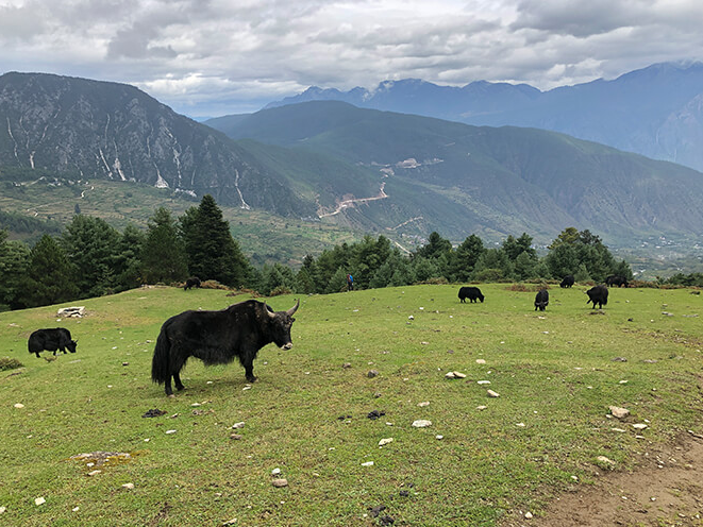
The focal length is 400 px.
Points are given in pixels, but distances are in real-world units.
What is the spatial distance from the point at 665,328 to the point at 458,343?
1021 centimetres

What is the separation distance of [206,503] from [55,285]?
166ft

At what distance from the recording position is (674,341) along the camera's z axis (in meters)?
15.2

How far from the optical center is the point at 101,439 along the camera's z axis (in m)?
8.03

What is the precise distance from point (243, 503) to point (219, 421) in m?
3.41

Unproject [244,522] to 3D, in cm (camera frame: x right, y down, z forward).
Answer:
(-138, 333, 513)

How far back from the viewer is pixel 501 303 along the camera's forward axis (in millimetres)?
28091

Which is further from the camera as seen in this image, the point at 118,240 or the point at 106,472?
the point at 118,240

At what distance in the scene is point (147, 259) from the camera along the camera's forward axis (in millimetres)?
47997

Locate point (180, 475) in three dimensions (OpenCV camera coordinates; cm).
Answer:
(-273, 338, 635)

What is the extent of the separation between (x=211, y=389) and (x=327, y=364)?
3541mm

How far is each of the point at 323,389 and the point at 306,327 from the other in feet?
36.8

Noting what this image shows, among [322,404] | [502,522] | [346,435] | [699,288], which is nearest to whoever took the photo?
[502,522]

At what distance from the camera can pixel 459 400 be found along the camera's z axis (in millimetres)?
8821

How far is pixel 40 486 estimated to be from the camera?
6.18 metres

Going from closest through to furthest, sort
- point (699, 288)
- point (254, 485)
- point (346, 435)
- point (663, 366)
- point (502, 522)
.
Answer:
point (502, 522) → point (254, 485) → point (346, 435) → point (663, 366) → point (699, 288)

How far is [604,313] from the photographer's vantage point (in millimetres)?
22049

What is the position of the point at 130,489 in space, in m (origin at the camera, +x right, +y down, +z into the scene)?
(-3.32, 3.39, 5.98)

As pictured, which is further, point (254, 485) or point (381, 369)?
point (381, 369)

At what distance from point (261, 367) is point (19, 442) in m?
6.45

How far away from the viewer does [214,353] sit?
36.9 ft

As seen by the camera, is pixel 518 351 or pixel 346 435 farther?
pixel 518 351

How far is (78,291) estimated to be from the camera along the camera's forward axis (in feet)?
156
